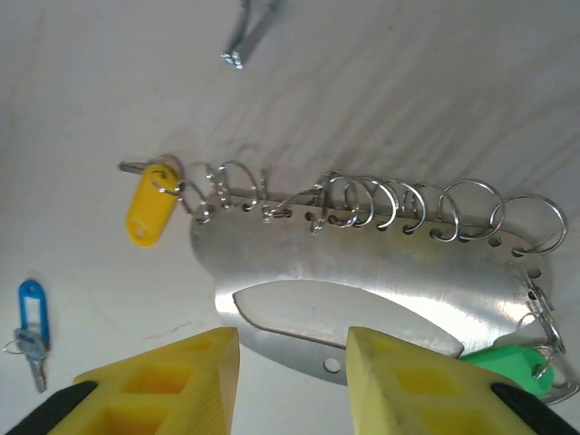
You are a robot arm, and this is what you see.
The depth of the spot at pixel (71, 151) is 20cm.
In this photo, of the spot at pixel (543, 91) and the spot at pixel (283, 132), the more distant one is the spot at pixel (283, 132).
The 3D distance between the spot at pixel (362, 260) and the spot at pixel (165, 198) comes to 10cm.
From the viewpoint, the spot at pixel (165, 198) is farther than the spot at pixel (362, 260) by approximately 2cm.
In terms of distance to the camera, between the spot at pixel (310, 31) and the spot at pixel (184, 333) the larger belongs to the spot at pixel (184, 333).
distance from the spot at pixel (184, 333) to the spot at pixel (543, 91) is roughly 19cm
